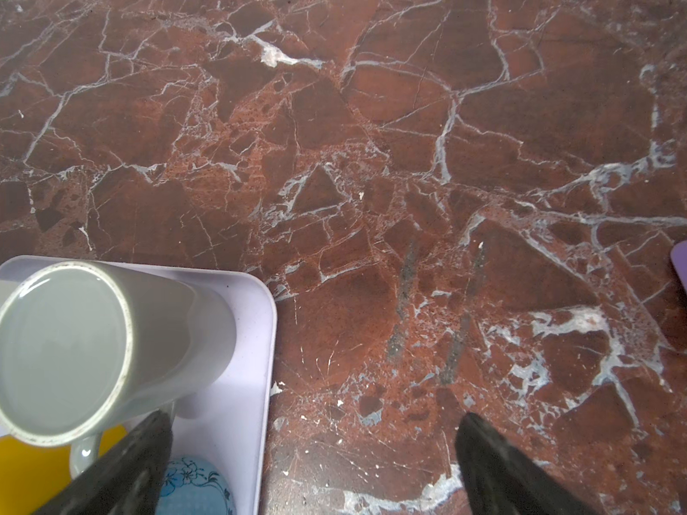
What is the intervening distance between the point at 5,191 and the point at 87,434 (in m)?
0.31

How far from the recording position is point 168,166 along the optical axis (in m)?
0.26

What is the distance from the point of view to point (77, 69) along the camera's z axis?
0.28 meters

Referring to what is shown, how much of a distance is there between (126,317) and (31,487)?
12.2cm

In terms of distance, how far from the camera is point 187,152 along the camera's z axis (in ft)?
0.86

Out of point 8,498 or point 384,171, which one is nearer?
point 8,498

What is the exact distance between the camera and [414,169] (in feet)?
0.85

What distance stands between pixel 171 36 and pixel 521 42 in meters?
0.34

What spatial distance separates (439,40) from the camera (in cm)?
28.5

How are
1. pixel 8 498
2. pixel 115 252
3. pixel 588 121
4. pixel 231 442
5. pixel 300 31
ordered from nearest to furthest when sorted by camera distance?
pixel 8 498, pixel 231 442, pixel 115 252, pixel 588 121, pixel 300 31

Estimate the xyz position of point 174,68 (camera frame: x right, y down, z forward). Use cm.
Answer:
(-17.6, -18.4, 28.3)

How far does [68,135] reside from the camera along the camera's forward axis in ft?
0.88

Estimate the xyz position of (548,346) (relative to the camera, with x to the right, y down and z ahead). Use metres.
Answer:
(0.147, 0.061, 0.230)

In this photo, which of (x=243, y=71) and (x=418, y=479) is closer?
(x=418, y=479)

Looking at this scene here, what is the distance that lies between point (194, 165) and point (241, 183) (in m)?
0.05

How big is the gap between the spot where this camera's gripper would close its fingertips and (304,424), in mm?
142

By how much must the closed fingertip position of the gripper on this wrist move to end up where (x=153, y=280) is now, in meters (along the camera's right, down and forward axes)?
(-0.095, -0.039, 0.059)

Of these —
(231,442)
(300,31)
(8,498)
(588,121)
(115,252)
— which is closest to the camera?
(8,498)

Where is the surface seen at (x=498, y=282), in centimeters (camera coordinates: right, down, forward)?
(11.7, 1.8, 24.0)

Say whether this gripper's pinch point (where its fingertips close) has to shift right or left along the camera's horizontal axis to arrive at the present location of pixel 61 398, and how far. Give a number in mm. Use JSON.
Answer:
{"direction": "left", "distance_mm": 111}

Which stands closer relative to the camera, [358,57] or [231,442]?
[231,442]

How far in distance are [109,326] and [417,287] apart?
0.662ft

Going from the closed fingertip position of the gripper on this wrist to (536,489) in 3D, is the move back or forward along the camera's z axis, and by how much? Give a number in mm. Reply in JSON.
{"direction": "back", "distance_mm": 26}

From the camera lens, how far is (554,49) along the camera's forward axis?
28.2cm

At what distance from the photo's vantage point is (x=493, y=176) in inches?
10.14

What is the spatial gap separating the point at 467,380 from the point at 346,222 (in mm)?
146

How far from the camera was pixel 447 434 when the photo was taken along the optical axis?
0.22 meters
